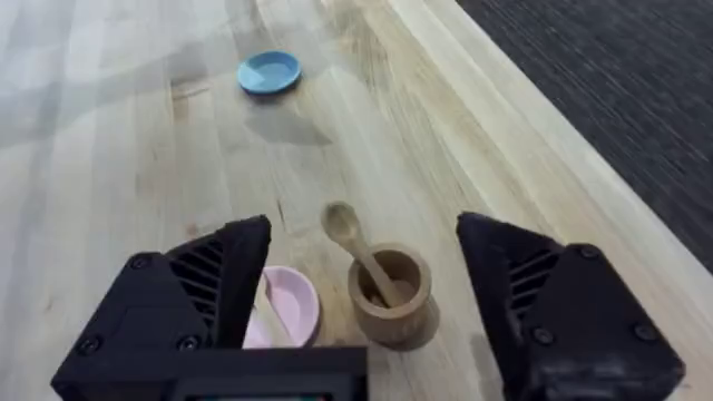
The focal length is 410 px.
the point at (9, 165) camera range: 45.5 centimeters
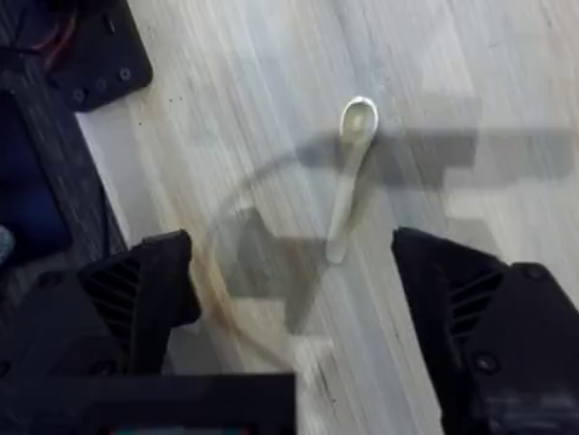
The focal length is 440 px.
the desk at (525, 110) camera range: 26.3 centimeters
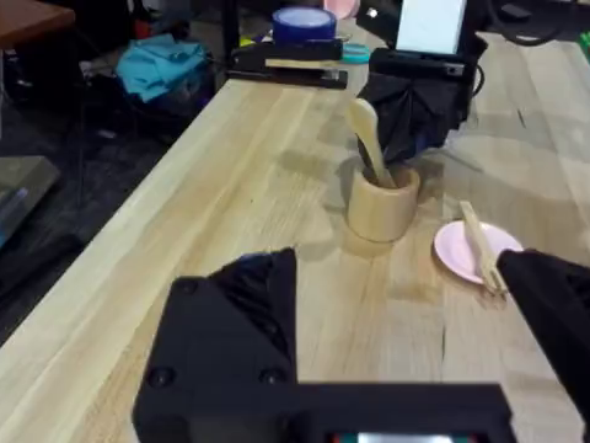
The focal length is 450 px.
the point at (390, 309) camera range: 36.5 centimeters
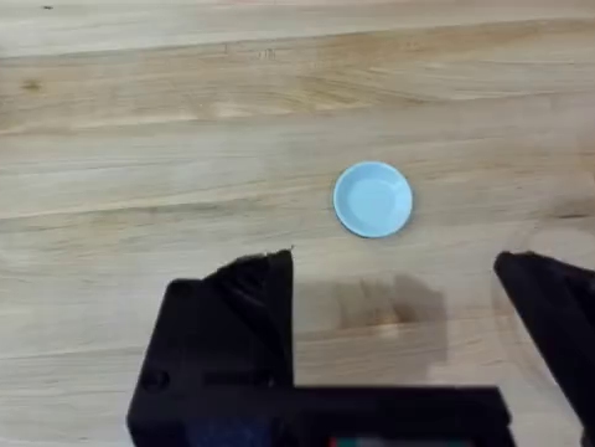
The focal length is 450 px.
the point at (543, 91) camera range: 49.9 centimeters
